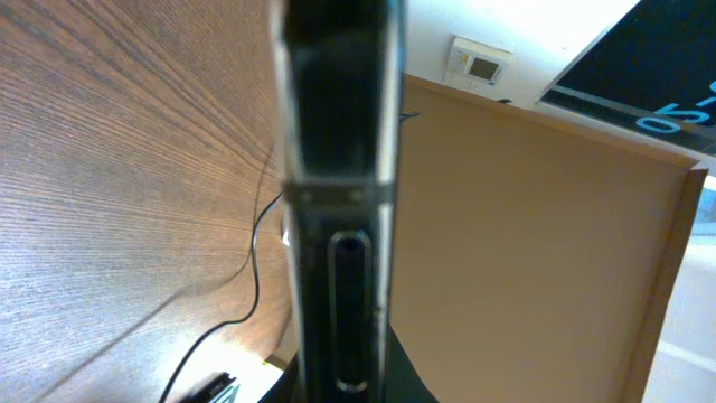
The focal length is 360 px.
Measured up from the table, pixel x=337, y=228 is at seven inches.
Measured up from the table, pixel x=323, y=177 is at seven inches.
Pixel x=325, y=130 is six inches above the table.
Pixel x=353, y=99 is seven inches above the table.
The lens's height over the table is seven inches.
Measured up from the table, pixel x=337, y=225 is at seven inches.
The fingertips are seven inches off the table.
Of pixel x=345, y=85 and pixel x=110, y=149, pixel x=110, y=149 is lower.
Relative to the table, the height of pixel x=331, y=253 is seven inches.
